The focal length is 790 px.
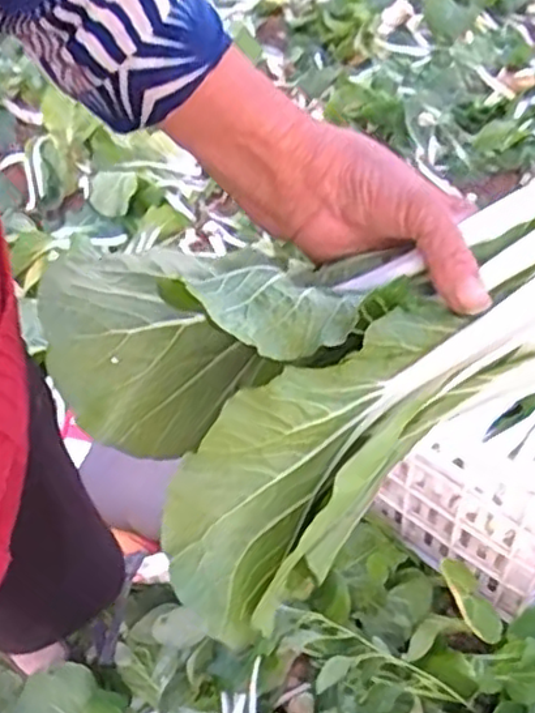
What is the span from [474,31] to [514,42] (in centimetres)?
10.1

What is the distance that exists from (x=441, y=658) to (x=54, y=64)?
83.2cm

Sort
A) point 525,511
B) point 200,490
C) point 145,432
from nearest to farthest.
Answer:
1. point 200,490
2. point 145,432
3. point 525,511

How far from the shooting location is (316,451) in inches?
14.76

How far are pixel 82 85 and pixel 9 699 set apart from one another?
0.903 metres

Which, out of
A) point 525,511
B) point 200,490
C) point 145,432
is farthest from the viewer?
point 525,511

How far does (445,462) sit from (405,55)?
1350 millimetres

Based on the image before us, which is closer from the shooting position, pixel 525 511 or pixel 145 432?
pixel 145 432

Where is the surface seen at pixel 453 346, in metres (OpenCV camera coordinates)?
(0.087, -0.002, 0.385)

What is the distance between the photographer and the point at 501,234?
0.402 meters

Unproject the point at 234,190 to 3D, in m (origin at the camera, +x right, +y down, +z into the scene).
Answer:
(-0.018, -0.082, 0.435)

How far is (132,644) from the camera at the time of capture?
39.07 inches

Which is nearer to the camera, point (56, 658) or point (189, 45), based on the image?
point (189, 45)

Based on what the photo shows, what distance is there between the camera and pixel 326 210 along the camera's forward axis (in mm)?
424

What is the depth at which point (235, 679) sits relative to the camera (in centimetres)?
95.4

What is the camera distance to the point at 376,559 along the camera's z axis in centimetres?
109.3

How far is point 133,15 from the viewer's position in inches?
15.28

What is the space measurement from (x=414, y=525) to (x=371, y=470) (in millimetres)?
824

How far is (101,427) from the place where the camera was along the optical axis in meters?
0.402

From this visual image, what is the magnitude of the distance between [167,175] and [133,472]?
0.867 metres

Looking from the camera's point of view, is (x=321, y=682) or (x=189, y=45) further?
(x=321, y=682)

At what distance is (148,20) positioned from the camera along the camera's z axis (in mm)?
390

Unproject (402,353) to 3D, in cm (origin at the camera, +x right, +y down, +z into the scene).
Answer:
(6.3, 0.1, 38.2)
